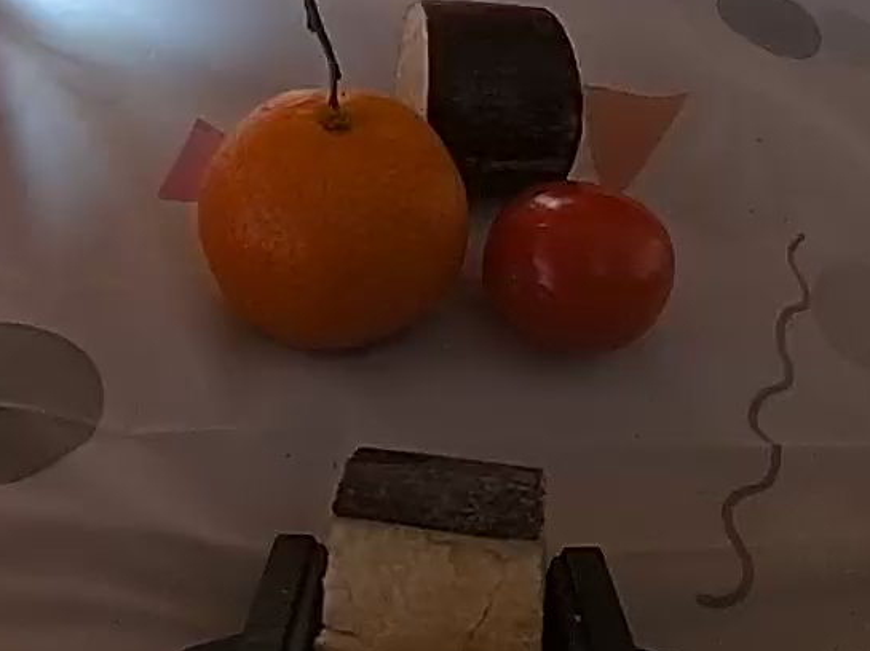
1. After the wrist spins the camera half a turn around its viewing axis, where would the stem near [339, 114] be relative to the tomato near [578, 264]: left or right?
right
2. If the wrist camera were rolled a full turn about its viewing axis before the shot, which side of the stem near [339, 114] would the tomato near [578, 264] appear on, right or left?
right
